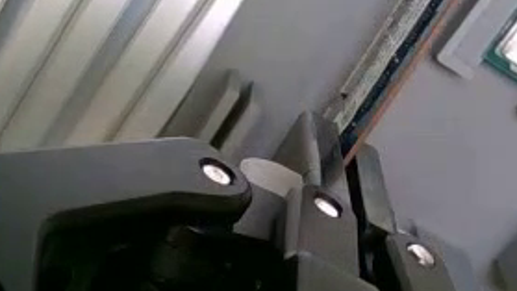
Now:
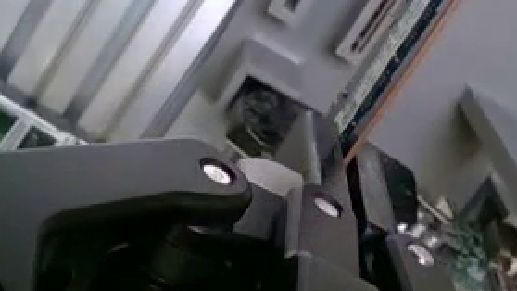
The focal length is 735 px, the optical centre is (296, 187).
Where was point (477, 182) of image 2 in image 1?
out of view
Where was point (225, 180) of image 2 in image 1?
on the gripper
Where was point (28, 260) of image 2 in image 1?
on the gripper
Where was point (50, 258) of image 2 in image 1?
on the gripper
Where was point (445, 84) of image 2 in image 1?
hidden
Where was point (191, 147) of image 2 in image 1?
on the gripper
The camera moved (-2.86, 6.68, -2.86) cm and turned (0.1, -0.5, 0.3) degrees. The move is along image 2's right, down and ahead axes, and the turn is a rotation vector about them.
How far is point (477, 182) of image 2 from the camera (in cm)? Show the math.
Match in image 1: out of view, so can't triangulate
Estimated depth ≈ 38.7 cm
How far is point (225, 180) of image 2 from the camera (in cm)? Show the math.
Match in image 1: it moves with the camera, so can't triangulate
Estimated depth ≈ 10.9 cm
